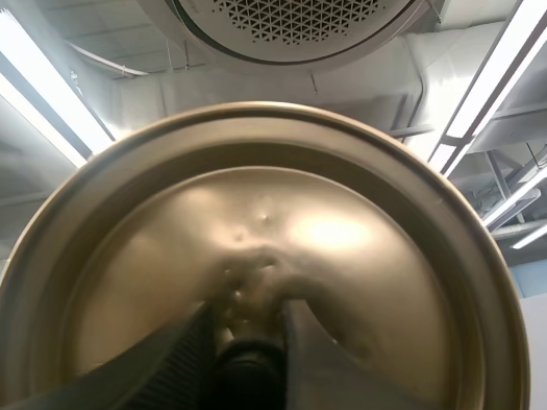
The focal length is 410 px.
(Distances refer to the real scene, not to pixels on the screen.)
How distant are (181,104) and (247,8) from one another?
101.4cm

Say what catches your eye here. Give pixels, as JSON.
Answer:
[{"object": "lid", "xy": [373, 285]}]

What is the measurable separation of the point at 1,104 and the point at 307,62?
137.1cm

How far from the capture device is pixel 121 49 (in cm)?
227.8

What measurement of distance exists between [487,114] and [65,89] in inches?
79.07

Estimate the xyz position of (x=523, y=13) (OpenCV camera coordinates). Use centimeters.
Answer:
(97.2, -74.7, 154.0)

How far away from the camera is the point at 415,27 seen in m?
2.32

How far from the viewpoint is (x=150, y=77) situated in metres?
2.32

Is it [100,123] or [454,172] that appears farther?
[454,172]

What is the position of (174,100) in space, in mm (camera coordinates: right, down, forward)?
(-530, -560, 2235)

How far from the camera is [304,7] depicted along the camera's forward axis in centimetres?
132.0

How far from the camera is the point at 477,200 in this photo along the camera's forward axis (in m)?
4.92

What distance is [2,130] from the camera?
2.01 m

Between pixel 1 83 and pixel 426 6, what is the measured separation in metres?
1.52

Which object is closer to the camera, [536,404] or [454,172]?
[536,404]

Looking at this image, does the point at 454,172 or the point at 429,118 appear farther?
the point at 454,172

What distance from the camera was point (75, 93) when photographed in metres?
1.59

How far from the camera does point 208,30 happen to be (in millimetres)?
1372
